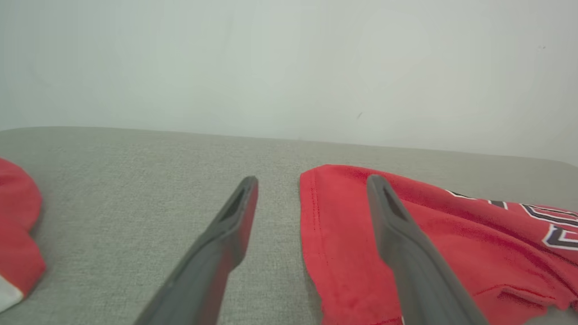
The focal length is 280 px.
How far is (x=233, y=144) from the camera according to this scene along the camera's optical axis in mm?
374

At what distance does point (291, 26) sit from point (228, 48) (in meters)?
0.115

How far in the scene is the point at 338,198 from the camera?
25.2 centimetres

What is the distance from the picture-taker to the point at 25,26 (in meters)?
0.439

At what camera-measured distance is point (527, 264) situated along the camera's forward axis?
0.194 m

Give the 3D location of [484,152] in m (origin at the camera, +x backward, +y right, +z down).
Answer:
(-0.655, 0.497, -0.027)

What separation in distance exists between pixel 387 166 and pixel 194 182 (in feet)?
0.795

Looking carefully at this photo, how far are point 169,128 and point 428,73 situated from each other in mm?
527

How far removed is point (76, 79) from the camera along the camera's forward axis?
1.586 ft

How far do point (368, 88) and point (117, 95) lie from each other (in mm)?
467

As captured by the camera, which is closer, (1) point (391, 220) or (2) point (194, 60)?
(1) point (391, 220)

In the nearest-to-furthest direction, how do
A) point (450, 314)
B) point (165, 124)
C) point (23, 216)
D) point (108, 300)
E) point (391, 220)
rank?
point (450, 314) < point (391, 220) < point (108, 300) < point (23, 216) < point (165, 124)

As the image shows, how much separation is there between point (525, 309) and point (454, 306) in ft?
0.612

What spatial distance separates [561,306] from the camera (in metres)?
0.181

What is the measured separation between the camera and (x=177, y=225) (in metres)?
0.227

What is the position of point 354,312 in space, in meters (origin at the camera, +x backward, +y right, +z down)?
(-0.167, 0.042, 0.097)

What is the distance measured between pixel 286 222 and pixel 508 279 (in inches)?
6.77

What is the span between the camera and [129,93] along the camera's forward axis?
504 millimetres

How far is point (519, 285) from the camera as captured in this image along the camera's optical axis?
0.166 metres

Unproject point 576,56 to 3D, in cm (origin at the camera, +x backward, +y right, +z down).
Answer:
(-55.4, 64.9, -24.4)

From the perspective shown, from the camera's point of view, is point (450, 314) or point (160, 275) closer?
point (450, 314)

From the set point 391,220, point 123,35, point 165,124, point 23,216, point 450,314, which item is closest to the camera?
point 450,314
